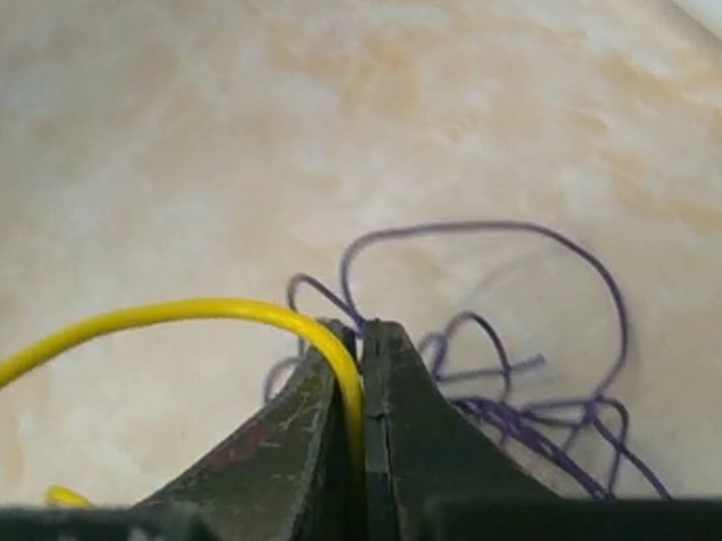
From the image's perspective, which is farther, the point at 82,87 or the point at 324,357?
the point at 82,87

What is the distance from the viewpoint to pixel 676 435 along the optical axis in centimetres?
24.4

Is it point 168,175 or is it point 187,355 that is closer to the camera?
point 187,355

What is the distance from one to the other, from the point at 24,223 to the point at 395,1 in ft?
0.560

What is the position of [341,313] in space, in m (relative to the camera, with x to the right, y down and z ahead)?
(-0.006, 0.014, 0.296)

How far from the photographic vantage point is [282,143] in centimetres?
33.2

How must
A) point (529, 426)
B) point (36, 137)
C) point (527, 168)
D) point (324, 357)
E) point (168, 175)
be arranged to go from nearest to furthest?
point (324, 357) < point (529, 426) < point (527, 168) < point (168, 175) < point (36, 137)

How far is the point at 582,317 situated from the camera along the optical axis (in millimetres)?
266

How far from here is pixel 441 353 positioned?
0.278 m

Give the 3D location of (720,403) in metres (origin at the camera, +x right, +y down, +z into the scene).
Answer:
(0.097, 0.036, 0.243)

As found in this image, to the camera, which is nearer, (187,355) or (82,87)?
(187,355)

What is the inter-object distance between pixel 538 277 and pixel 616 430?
0.052 m

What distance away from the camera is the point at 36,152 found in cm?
37.7

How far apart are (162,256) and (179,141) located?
0.049m

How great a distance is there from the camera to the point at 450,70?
1.039 feet

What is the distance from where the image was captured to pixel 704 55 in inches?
11.15

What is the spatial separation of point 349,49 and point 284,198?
0.064 m

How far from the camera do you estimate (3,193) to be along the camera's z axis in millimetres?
375

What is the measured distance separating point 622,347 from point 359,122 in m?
0.124

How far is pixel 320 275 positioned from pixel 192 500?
0.227 metres

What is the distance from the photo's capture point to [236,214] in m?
0.327

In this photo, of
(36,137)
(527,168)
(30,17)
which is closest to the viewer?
(527,168)

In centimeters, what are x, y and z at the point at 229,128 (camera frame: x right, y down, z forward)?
(-5.0, -5.4, 34.4)
